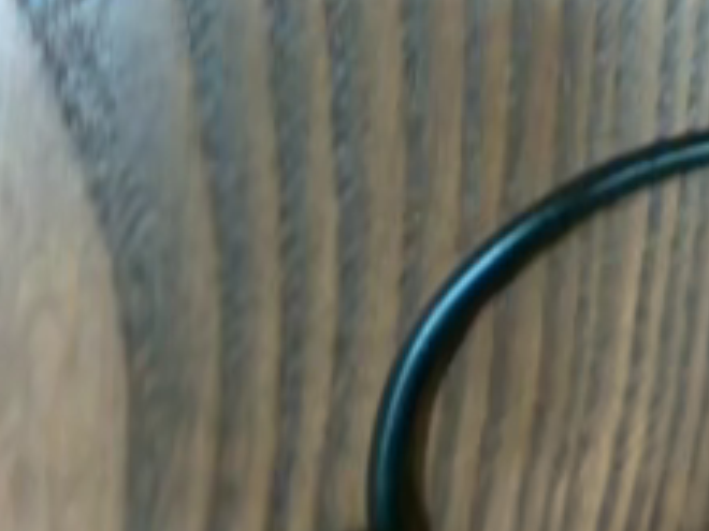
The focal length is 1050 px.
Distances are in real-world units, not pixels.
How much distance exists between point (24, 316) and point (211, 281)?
16 millimetres

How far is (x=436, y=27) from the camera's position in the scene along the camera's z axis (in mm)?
94

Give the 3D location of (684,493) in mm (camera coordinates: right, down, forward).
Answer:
(33, 23, 102)

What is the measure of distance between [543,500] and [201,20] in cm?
5.5

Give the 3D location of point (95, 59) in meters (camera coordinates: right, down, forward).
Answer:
(-0.022, -0.018, 0.096)

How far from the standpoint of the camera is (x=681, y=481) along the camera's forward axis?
4.00 inches

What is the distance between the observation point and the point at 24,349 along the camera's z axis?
0.334 feet

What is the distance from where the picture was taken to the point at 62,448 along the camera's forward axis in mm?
103

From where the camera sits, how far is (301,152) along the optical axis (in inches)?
3.84

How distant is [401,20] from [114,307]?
0.036m

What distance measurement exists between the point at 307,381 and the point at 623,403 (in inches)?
1.19

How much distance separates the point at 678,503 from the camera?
4.01 inches

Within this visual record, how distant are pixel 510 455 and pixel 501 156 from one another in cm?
2.9

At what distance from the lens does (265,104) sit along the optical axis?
3.79 inches

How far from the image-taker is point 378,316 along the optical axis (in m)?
0.100

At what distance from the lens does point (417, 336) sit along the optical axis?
3.83 inches

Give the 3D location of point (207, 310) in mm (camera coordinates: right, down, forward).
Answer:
(-13, 4, 100)
